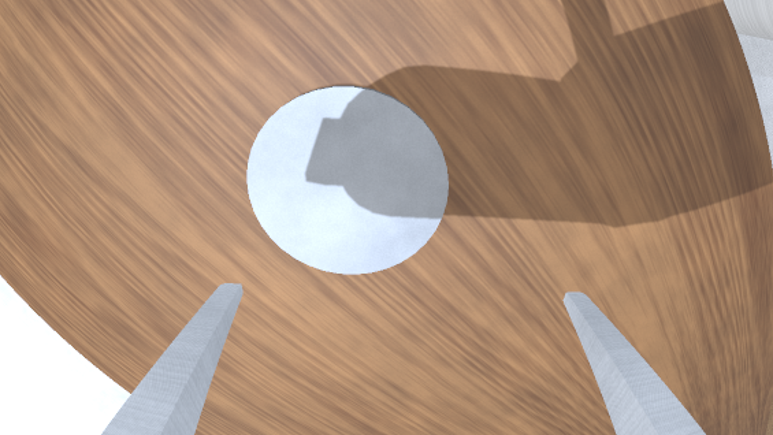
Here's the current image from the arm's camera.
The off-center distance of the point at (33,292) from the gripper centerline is thirty-one centimetres left.
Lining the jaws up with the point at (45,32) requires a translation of twenty centimetres left and ten centimetres up.
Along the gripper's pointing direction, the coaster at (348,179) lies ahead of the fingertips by seven centimetres.
